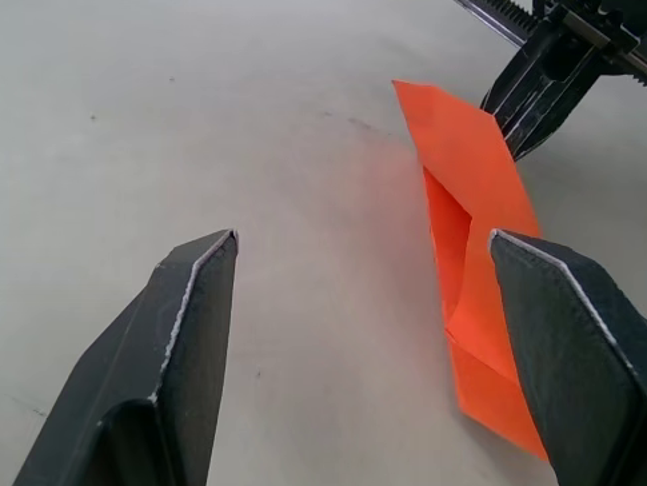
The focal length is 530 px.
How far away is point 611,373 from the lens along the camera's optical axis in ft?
0.208

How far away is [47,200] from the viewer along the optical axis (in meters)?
0.160

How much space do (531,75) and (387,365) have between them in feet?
0.408

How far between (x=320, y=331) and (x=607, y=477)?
0.096 meters

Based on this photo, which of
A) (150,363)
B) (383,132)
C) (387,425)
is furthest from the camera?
(383,132)

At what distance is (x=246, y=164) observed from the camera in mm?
190

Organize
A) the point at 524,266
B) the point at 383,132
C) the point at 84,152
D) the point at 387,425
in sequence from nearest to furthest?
the point at 524,266
the point at 387,425
the point at 84,152
the point at 383,132

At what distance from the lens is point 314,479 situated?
127 millimetres

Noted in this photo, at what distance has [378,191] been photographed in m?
0.197

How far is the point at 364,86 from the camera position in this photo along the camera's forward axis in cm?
24.2

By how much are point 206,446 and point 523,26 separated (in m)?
0.212

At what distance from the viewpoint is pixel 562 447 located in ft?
0.242

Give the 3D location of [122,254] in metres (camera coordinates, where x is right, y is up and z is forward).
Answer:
(-0.059, -0.003, 0.155)

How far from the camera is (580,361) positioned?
0.069m

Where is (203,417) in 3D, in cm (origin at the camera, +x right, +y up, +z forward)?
(-1.7, -2.4, 7.3)

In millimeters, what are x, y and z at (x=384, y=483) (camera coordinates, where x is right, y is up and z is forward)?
(15, -59, 131)

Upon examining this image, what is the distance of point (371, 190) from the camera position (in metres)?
0.197

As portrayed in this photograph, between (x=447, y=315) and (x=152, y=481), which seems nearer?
(x=152, y=481)

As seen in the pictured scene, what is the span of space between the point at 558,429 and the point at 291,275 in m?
0.101

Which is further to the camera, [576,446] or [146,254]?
[146,254]

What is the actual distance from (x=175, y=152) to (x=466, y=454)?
0.134 meters

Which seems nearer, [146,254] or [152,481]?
[152,481]
